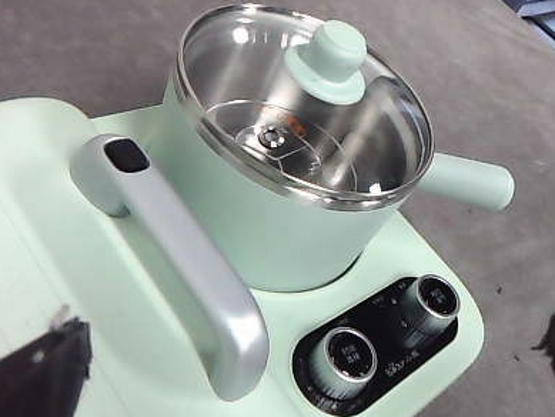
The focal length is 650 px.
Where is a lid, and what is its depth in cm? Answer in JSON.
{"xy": [284, 90], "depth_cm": 36.5}
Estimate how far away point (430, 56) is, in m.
0.783
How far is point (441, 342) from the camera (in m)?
0.408
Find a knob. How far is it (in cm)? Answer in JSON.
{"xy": [344, 359], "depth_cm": 34.9}
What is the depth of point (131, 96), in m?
0.524
